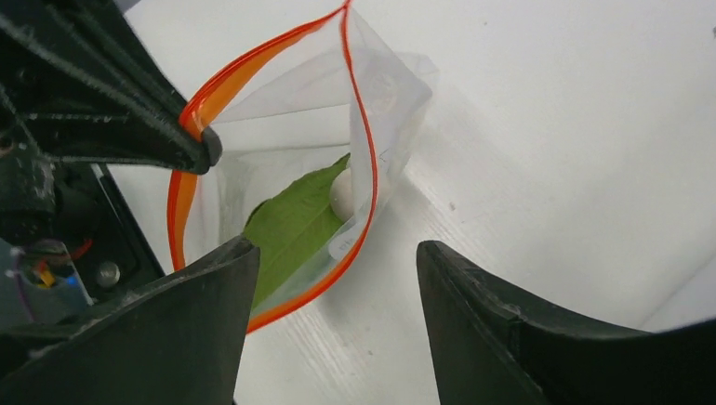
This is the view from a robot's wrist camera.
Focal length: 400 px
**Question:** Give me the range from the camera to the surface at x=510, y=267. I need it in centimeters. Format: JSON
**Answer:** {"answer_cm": 39.8}

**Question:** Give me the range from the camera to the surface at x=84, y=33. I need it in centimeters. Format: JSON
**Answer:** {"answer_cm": 15.3}

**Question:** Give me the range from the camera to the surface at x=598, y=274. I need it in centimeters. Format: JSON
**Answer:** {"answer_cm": 38.4}

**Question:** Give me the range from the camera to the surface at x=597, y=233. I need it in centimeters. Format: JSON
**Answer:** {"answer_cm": 39.2}

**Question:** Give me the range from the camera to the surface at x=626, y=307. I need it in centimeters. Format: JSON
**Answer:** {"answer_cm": 37.5}

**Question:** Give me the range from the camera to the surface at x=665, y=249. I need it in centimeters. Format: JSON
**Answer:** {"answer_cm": 38.0}

